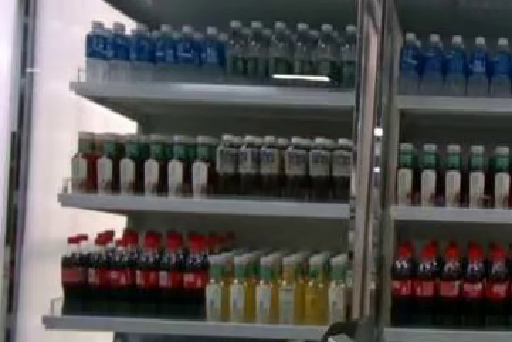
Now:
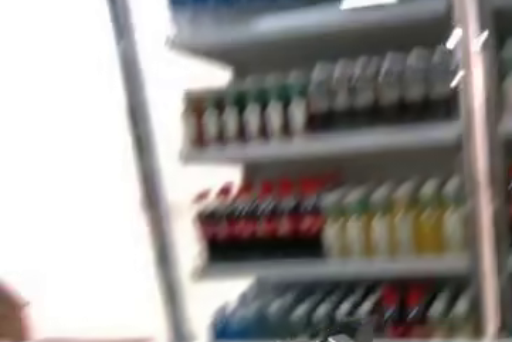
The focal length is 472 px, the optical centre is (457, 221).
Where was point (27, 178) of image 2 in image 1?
out of view
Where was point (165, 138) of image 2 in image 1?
[46, 176]
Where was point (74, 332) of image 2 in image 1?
out of view
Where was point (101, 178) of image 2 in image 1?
out of view
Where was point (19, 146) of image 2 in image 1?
out of view
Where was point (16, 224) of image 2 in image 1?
out of view
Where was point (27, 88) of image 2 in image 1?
out of view
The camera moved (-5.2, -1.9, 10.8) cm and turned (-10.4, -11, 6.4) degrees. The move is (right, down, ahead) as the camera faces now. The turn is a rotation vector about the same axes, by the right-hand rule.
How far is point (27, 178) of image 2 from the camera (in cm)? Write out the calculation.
Same point in image 1: out of view, so can't triangulate
Depth ≈ 214.4 cm
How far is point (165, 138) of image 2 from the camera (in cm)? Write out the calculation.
Same point in image 1: (46, 176)
Lens distortion: too large to triangulate
Depth ≈ 180.0 cm
